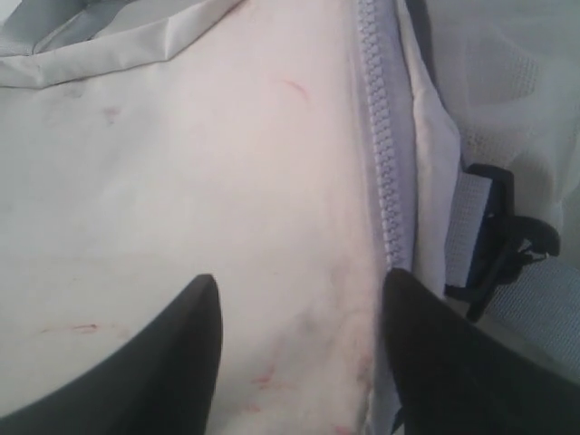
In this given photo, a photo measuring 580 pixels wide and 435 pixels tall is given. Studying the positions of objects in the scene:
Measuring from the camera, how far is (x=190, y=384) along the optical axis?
9.3cm

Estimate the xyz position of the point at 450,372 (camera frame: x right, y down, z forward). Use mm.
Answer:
(26, 28, 73)

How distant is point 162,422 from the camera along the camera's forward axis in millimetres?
75

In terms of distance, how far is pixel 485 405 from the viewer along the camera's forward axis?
0.061 m

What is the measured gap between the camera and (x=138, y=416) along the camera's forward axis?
0.064 metres

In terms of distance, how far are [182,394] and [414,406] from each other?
48mm

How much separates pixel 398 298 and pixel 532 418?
4.6 cm

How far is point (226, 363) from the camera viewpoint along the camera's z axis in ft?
0.585

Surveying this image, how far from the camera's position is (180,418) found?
86 millimetres

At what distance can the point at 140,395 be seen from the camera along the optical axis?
68 mm

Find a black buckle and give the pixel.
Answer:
(498, 236)

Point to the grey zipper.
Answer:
[385, 181]

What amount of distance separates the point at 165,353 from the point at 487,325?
0.516 ft

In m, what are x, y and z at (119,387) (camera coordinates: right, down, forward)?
(-0.027, 0.030, 0.071)

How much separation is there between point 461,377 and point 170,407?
0.163ft

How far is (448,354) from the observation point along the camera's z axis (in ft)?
0.252
